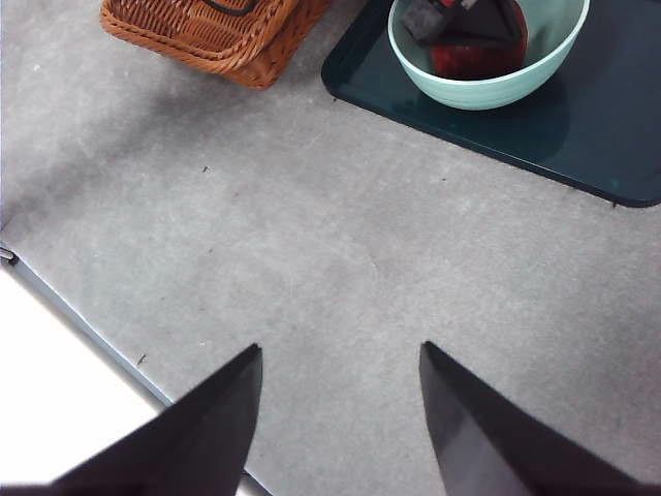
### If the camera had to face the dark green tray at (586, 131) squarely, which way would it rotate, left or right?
right

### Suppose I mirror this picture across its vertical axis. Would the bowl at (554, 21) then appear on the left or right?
left

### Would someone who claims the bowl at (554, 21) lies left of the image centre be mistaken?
yes

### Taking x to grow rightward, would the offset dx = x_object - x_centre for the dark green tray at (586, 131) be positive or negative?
positive

